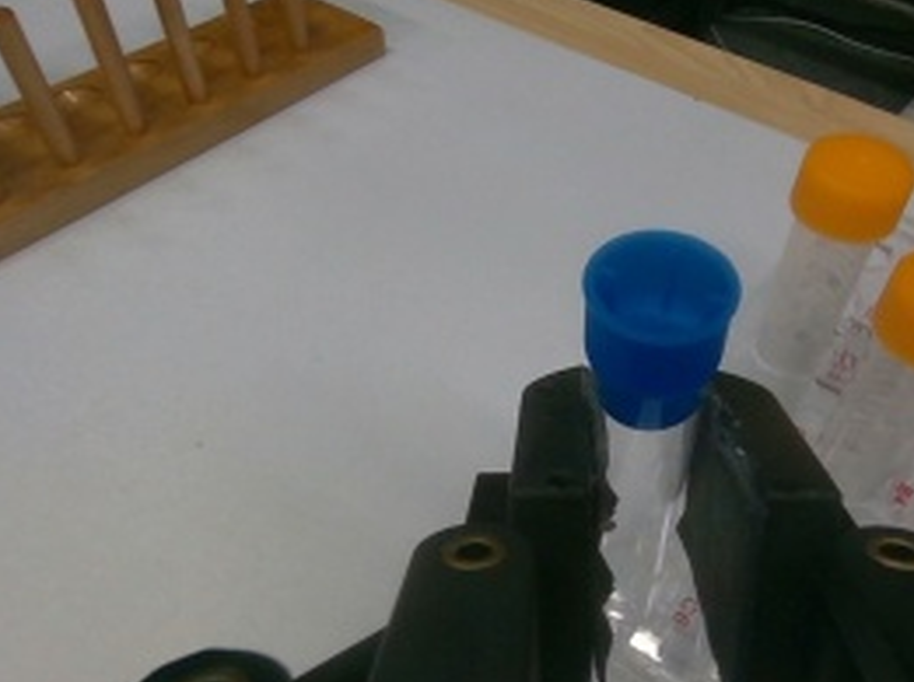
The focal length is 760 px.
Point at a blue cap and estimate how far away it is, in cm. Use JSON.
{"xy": [663, 288], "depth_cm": 6.8}
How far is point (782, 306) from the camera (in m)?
0.165
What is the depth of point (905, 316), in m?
0.120
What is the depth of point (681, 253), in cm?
6.7
